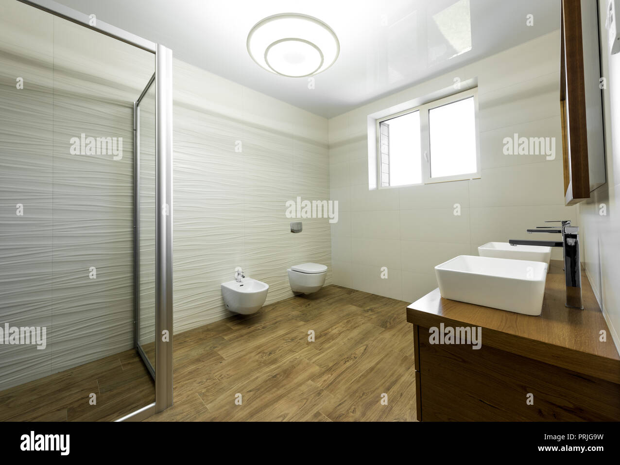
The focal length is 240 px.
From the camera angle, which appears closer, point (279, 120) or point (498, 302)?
point (498, 302)

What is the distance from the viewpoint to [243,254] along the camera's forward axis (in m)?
2.79

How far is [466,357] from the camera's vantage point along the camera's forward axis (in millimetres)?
788

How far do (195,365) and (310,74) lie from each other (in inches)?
96.7

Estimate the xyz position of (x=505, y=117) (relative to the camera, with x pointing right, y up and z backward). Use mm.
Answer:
(1815, 1066, -2258)

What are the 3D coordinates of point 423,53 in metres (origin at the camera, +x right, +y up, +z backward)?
(1.04, 1.63, -2.22)

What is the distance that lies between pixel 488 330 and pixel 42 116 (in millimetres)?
2350

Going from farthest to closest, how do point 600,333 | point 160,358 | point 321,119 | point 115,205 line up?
point 321,119
point 115,205
point 160,358
point 600,333

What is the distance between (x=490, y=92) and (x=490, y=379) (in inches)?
106

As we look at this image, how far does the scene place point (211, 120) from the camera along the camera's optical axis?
255cm

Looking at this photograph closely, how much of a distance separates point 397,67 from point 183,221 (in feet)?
8.53

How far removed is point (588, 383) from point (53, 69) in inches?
112

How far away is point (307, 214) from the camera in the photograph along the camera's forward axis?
3.53 meters

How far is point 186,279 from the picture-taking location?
237 cm

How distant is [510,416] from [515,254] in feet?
3.54

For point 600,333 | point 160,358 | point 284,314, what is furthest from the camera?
point 284,314

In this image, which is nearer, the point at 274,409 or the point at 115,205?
the point at 274,409

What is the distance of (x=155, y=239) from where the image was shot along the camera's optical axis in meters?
1.37

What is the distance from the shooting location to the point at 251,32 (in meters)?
1.66

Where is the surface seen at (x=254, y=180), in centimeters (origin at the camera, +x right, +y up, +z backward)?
(-65, 61, -289)

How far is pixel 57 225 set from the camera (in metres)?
1.41

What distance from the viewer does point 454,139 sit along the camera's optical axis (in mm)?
2712
